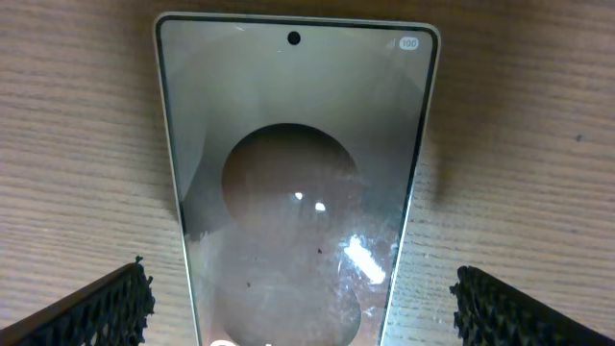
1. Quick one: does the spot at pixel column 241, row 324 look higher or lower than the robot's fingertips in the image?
In the image, the spot at pixel column 241, row 324 appears lower than the robot's fingertips.
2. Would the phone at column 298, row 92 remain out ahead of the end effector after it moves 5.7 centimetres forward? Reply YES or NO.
NO
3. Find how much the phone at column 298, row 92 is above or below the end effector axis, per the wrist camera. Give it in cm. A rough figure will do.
Offset is 5 centimetres up.
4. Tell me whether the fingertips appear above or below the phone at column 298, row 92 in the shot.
In the shot, the fingertips are below the phone at column 298, row 92.
